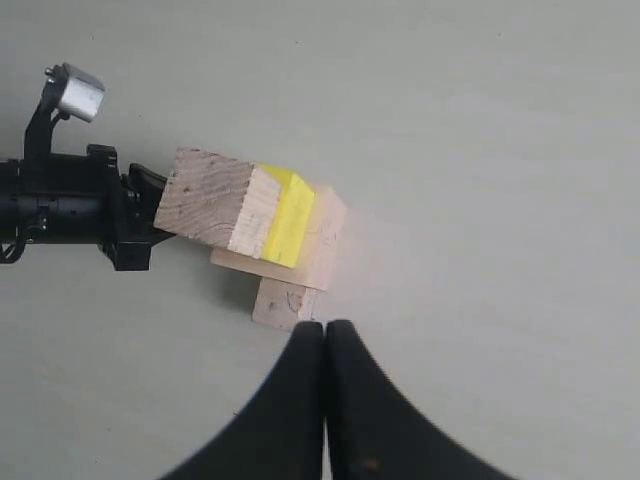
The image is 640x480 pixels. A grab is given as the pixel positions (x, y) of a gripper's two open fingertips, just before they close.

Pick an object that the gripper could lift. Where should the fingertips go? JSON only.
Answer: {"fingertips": [[190, 260], [248, 152]]}

